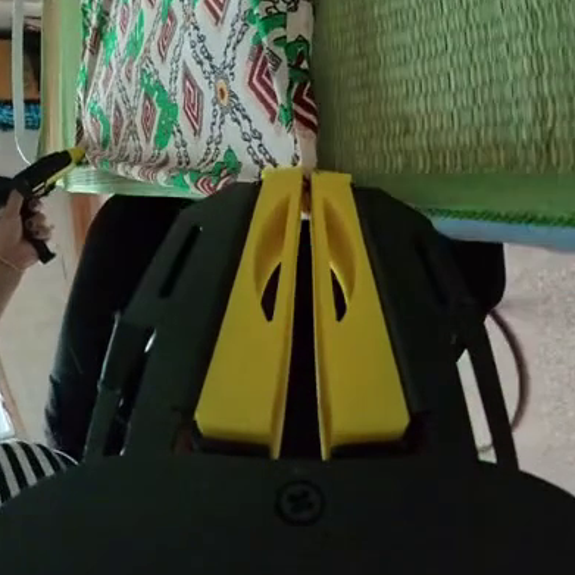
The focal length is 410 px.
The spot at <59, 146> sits 82.3 cm from the camera.
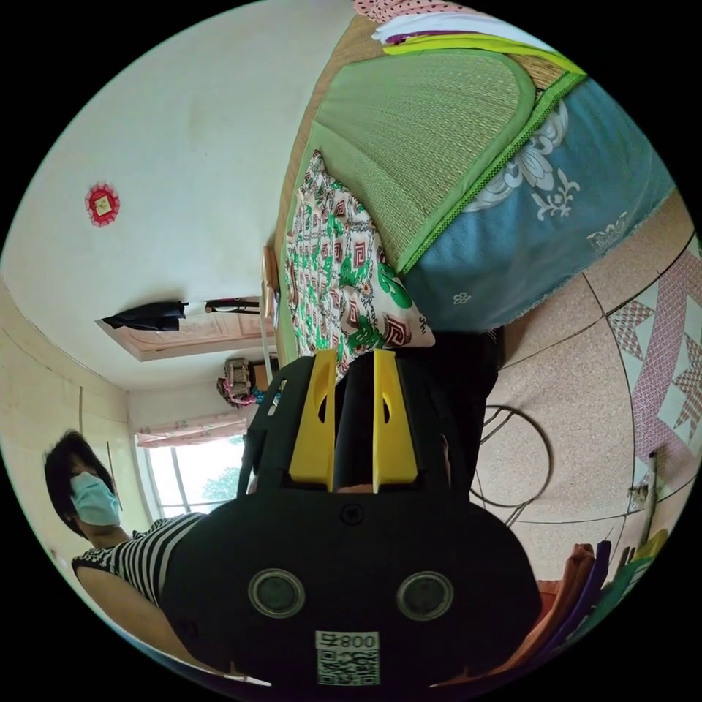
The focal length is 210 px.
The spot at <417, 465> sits 6.2 cm from the camera.
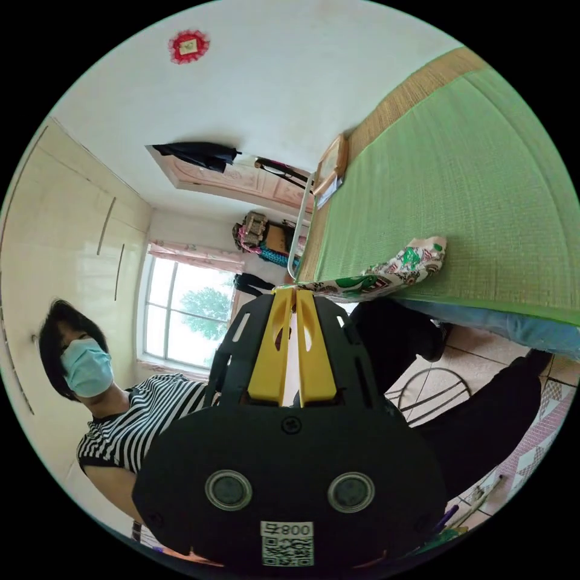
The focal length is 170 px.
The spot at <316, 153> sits 96.7 cm from the camera.
